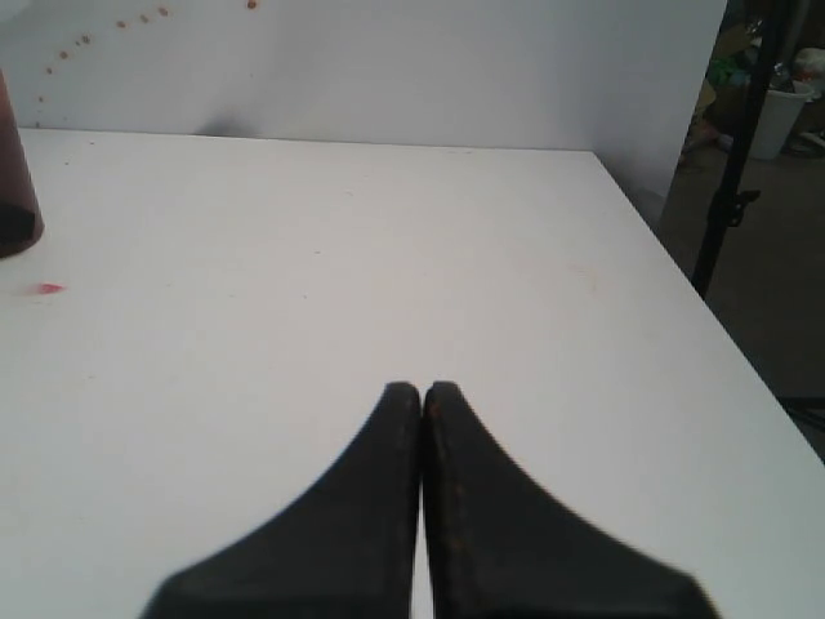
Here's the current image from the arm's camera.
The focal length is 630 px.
**Question:** gripper pushed 60 cm where it points... still short of the drop at (48,289)?
**Answer:** no

**Question:** Need the left-right offset of the drop at (48,289) wrt the fingertips.
**Answer:** left: 24.5 cm

